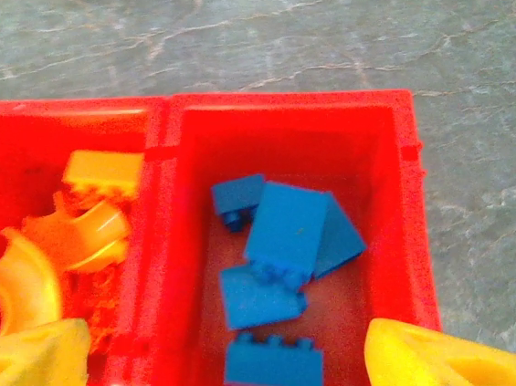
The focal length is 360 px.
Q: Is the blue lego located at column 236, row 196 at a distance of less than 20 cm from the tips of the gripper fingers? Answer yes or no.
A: Yes
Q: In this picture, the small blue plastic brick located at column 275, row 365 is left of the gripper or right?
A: Right
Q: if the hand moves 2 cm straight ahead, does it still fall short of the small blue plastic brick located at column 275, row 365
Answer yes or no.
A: Yes
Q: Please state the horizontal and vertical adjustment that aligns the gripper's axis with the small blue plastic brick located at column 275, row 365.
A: Right: 2.3 cm, down: 7.8 cm
